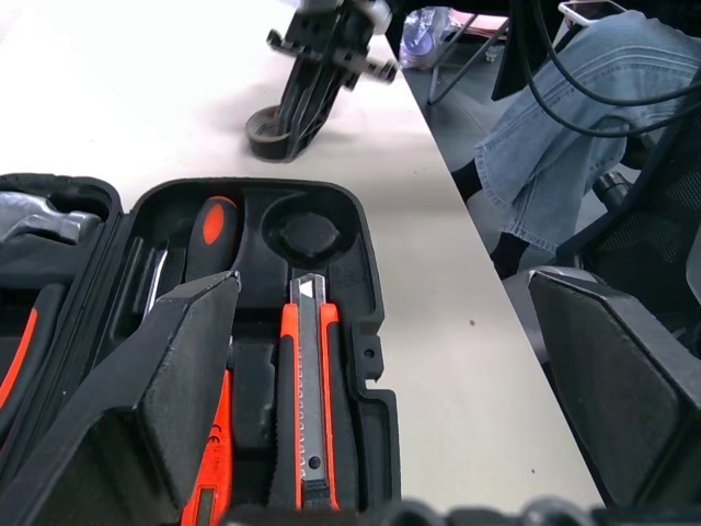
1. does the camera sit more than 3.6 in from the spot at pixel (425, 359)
Yes.
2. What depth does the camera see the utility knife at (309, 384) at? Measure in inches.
7.4
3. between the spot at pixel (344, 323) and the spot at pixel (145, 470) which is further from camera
spot at pixel (344, 323)
